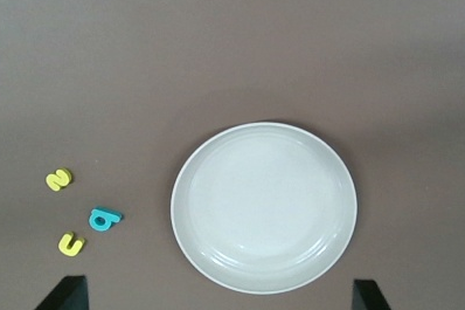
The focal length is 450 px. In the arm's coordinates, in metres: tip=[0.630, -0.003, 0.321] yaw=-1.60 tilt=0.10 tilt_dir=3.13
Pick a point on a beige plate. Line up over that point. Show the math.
Beige plate: pixel (264, 207)
Going straight down, the gripper lands at: (240, 115)
Error right in the picture: about 0.025 m
Error up in the picture: about -0.104 m
Picture right, in the arm's axes = (cos(yaw), sin(yaw)) = (cos(-1.60), sin(-1.60)) = (-0.029, -1.000)
Picture up, in the arm's axes = (-sin(yaw), cos(yaw)) = (1.000, -0.029)
Move = error right * picture right + error up * picture up = 0.025 * (-0.029, -1.000) + (-0.104) * (1.000, -0.029) = (-0.105, -0.022) m
Target = tip + move = (0.630, -0.003) + (-0.105, -0.022) = (0.525, -0.025) m
Length of the move = sqrt((-0.105)^2 + (-0.022)^2) = 0.107 m
Lined up to begin with (within 0.02 m)? 0.107 >= 0.02, so no
